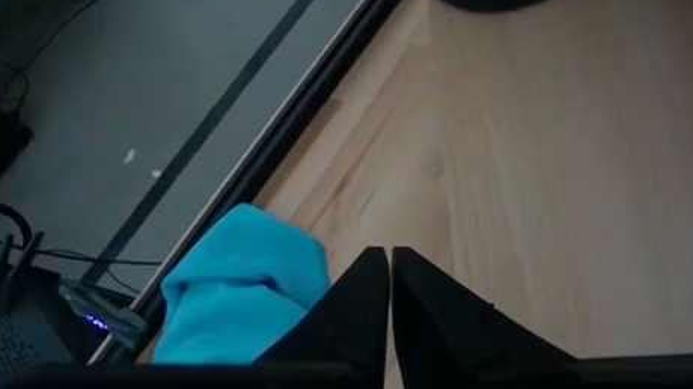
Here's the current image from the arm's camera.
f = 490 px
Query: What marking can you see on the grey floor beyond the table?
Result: A long, straight dark stripe
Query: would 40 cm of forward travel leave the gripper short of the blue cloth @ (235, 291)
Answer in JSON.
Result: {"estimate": false}
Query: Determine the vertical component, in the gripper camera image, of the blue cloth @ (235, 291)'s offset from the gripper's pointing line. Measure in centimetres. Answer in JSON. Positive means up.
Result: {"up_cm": -12.1}
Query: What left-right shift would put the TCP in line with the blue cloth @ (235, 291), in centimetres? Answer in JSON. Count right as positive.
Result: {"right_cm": -8.9}
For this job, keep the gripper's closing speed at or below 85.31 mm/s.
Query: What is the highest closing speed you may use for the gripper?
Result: The gripper's closing speed may be at most 85.31 mm/s.
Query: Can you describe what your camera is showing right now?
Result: My dark gripper fingers are over a light wooden tabletop with a folded bright blue cloth near its black edge, and a grey floor with cables and some dark equipment is visible beyond it.
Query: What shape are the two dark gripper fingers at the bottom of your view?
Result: They are wedge-shaped, tapering to narrow tips that nearly meet.
